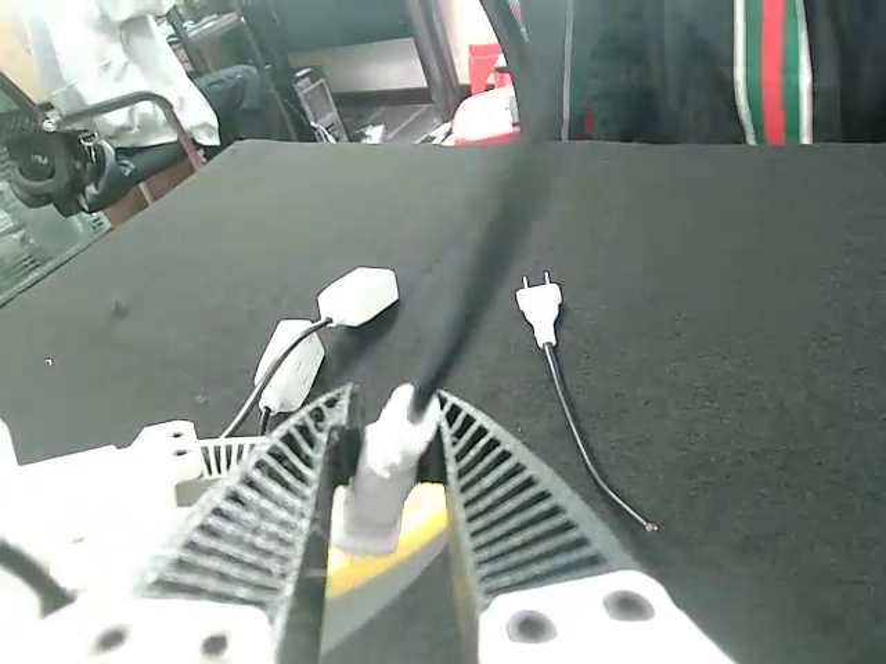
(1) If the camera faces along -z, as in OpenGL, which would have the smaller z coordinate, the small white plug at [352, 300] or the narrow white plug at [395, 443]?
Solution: the small white plug
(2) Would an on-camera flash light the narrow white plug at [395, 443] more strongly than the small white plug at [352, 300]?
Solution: yes
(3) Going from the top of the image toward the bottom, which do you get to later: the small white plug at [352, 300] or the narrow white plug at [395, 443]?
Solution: the narrow white plug
